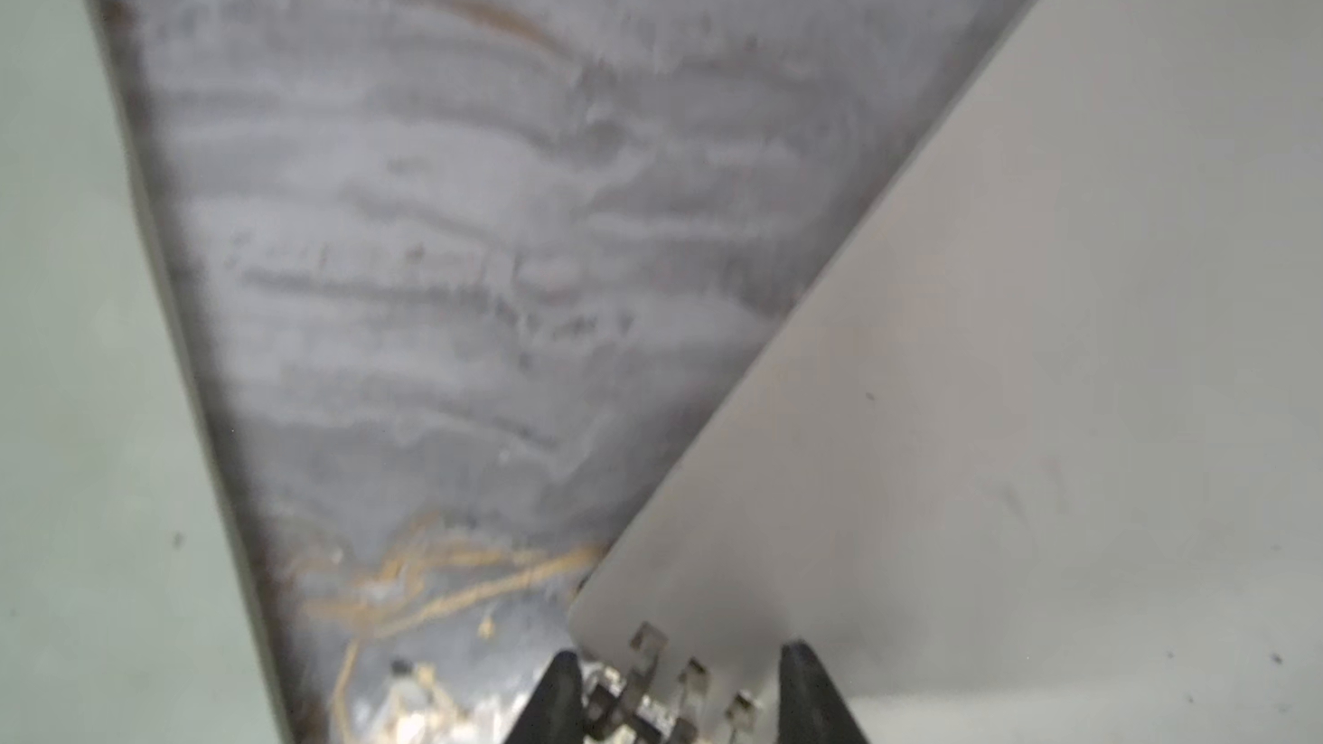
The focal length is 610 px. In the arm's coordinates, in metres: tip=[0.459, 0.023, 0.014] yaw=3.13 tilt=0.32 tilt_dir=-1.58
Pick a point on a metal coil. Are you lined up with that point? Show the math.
Metal coil: pixel (691, 731)
Going straight down, the gripper lands at: (693, 661)
Gap right in the picture: about 0.000 m
Gap up in the picture: about -0.008 m
Picture right, in the arm's axes = (cos(yaw), sin(yaw)) = (cos(3.13), sin(3.13)) = (-1.000, 0.012)
Picture up, in the arm's axes = (-sin(yaw), cos(yaw)) = (-0.012, -1.000)
Move = gap right * picture right + gap up * picture up = 0.000 * (-1.000, 0.012) + (-0.008) * (-0.012, -1.000) = (0.000, 0.008) m
Goal = tip + move = (0.459, 0.023) + (0.000, 0.008) = (0.459, 0.031) m
Distance to move = sqrt(0.000^2 + 0.008^2) = 0.008 m
Lined up (within 0.02 m)? 0.008 < 0.02, so yes
